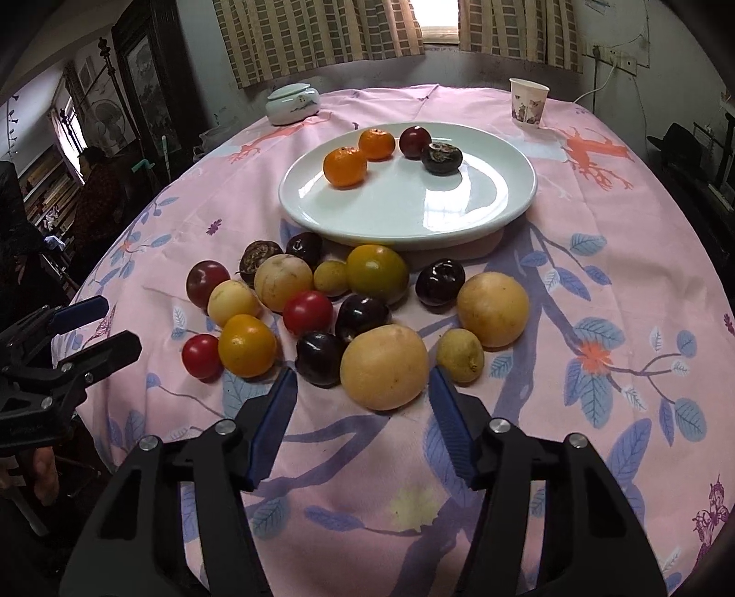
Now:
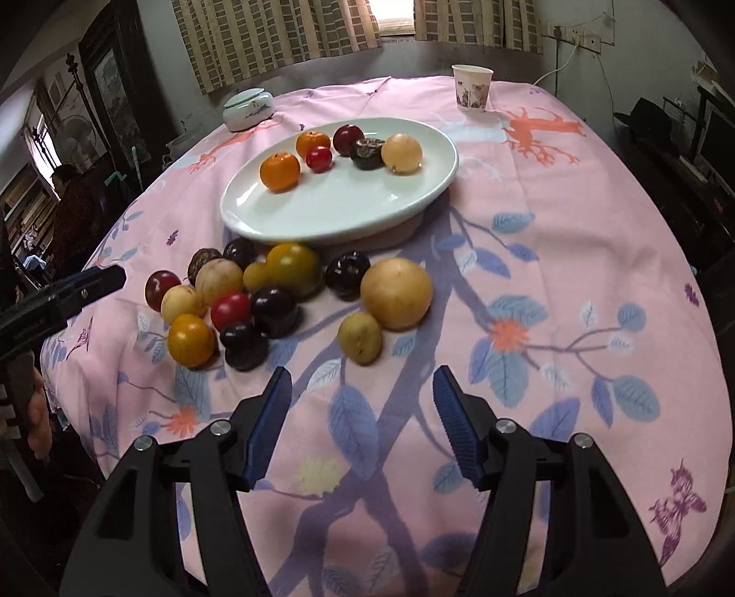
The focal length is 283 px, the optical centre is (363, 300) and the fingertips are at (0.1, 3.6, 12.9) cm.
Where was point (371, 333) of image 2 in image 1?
[479, 351]
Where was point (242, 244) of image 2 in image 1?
[312, 239]
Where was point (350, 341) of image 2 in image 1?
[463, 359]
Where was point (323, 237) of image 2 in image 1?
[405, 241]
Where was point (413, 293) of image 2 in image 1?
[516, 310]
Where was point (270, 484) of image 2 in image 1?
[358, 520]
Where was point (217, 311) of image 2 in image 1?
[291, 314]
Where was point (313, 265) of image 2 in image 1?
[402, 271]
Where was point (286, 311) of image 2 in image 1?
[379, 321]
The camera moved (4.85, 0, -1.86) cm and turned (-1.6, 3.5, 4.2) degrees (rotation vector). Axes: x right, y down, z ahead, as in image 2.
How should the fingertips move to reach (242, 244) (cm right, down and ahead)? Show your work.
Same point in image 1: (312, 239)
Lens distortion: too large to triangulate
Depth by eye: about 22.8 cm
Right of the camera: about -10.6 cm
Down from the camera: about -4.9 cm
From the fingertips = (right, down, depth) - fingertips = (-10.6, -4.9, 22.8) - (0.1, 3.6, 12.9) = (-10.7, -8.5, 9.9) cm
Between the fingers? no
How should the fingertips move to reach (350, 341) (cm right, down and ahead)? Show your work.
Same point in image 1: (463, 359)
Lens distortion: small
With the camera's turn undone = (463, 359) rotated by (1.6, -3.5, -4.2) degrees = (447, 343)
Parallax in x = 447 - 350 = 97 px
Pixels from centre = 447 - 363 = 84 px
Depth = (focal length * move right - pixels from centre * move ahead) / parallax = (283 * 4.85 - 84 * (-1.86)) / 97 = (1372.55 - (-156.24)) / 97 = 1528.79 / 97 = 15.8 cm
Right of the camera = (x - centre x) * depth / focal length = (350 - 363) * 15.8 / 283 = -0.7 cm
Down from the camera = (y - centre y) * depth / focal length = (341 - 300) * 15.8 / 283 = 2.3 cm
From the fingertips = (right, down, depth) - fingertips = (-0.7, 2.3, 15.8) - (0.1, 3.6, 12.9) = (-0.8, -1.3, 2.9) cm
Between the fingers? no
